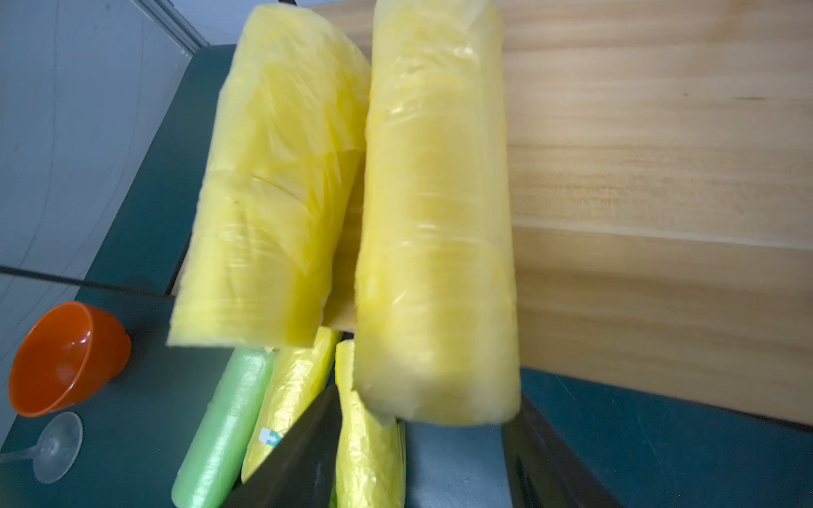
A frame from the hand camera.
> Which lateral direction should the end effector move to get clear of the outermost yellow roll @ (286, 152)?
Right.
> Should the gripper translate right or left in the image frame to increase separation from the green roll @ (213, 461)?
Right.
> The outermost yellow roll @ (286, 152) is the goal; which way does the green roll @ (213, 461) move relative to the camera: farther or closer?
Closer.
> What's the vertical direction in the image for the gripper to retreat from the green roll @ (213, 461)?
Up.
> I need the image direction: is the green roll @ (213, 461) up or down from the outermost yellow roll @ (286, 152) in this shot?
Down.
